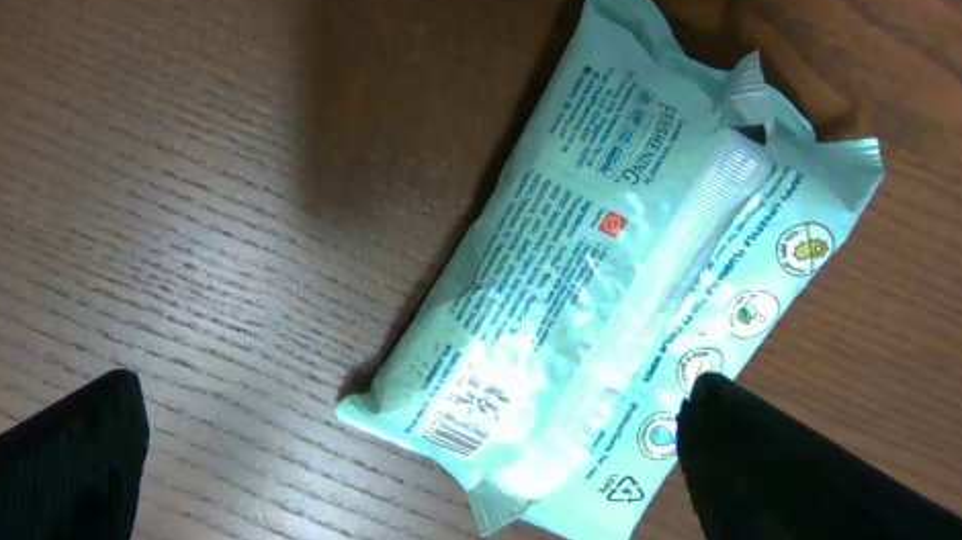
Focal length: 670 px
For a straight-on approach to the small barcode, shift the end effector 1 centimeter to the right and 5 centimeters down.
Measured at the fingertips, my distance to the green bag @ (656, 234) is 8 centimeters.
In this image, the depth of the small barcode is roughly 16 centimeters.
